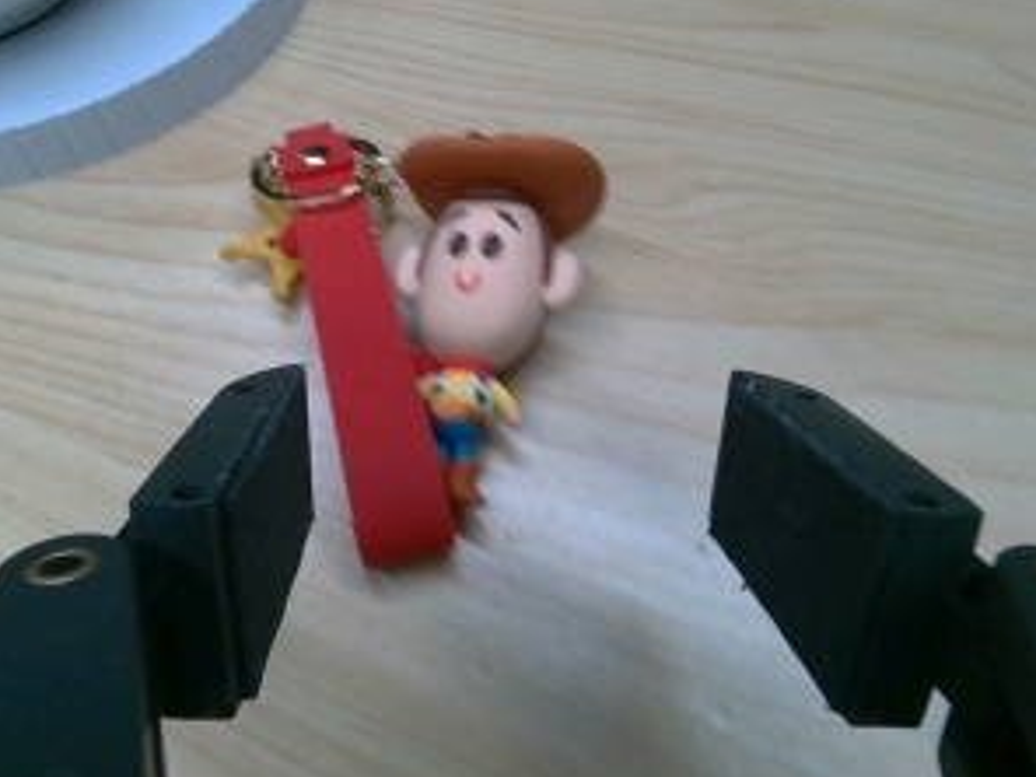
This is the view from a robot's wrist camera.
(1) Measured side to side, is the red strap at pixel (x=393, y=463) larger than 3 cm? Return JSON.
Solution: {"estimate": false}
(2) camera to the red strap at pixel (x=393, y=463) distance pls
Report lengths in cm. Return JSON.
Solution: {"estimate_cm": 12.8}
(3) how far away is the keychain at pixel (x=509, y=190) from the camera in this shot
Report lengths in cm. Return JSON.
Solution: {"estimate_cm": 14.4}
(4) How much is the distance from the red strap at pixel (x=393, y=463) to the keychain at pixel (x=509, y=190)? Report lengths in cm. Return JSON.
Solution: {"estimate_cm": 5.7}
